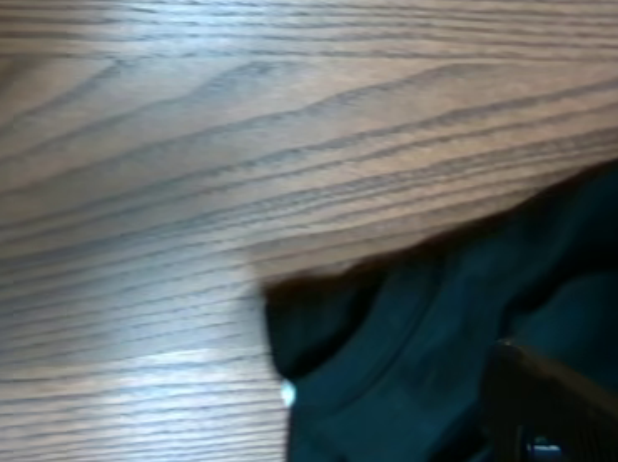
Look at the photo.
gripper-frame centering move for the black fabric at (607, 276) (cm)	18.8 to the right; 9.4 down
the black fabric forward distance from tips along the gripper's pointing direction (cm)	14.6
